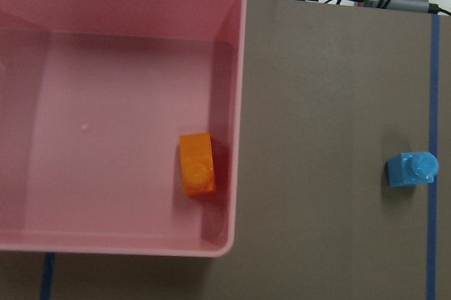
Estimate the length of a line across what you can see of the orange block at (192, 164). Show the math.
True size: about 3.0 cm
Edges: (181, 166), (213, 162)
Size in pixels = sqrt((213 - 181)^2 + (166 - 162)^2) = 32 px
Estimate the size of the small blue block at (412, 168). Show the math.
True size: about 5.3 cm
Edges: (388, 170), (439, 167)
Size in pixels = sqrt((439 - 388)^2 + (170 - 167)^2) = 51 px
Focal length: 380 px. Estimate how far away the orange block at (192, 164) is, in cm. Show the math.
Distance = focal length * true size / size in pixels = 380 * 3.0 / 32 = 35.6 cm
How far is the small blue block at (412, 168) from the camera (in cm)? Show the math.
Distance = focal length * true size / size in pixels = 380 * 5.3 / 51 = 39.5 cm
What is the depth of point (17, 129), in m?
0.40
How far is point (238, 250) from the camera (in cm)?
39.8
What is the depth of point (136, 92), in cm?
41.6
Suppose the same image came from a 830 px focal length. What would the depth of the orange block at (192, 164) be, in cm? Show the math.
Distance = focal length * true size / size in pixels = 830 * 3.0 / 32 = 77.8 cm
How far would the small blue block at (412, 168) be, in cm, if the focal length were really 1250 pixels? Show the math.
Distance = focal length * true size / size in pixels = 1250 * 5.3 / 51 = 129.9 cm
